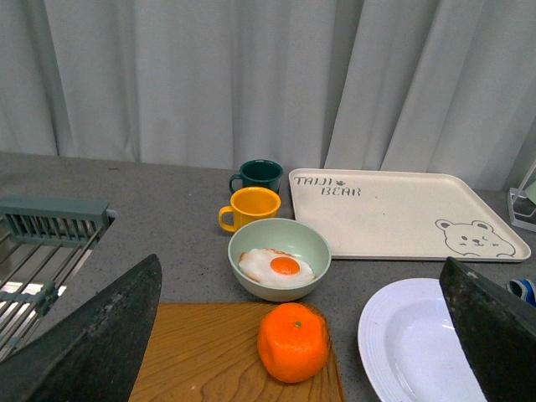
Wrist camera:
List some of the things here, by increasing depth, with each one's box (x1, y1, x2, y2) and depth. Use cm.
1. orange persimmon: [257, 302, 328, 383]; 31.7 cm
2. brown wooden cutting board: [129, 302, 345, 402]; 35.9 cm
3. fried egg: [239, 248, 316, 287]; 45.3 cm
4. blue striped cloth: [507, 279, 536, 307]; 46.7 cm
5. light green bowl: [228, 218, 332, 302]; 48.7 cm
6. yellow mug: [219, 187, 281, 232]; 53.9 cm
7. metal dish rack: [0, 195, 113, 361]; 60.8 cm
8. cream bear tray: [289, 168, 531, 262]; 61.2 cm
9. dark green mug: [229, 159, 283, 193]; 62.5 cm
10. metal dish rack: [508, 159, 536, 231]; 64.2 cm

